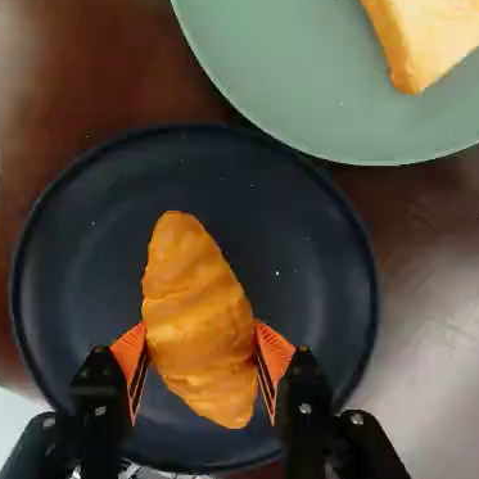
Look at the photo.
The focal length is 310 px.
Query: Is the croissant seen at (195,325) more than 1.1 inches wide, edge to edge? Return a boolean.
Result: true
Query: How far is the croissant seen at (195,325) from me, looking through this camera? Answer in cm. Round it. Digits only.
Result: 16
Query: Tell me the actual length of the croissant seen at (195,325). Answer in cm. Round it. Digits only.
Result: 11
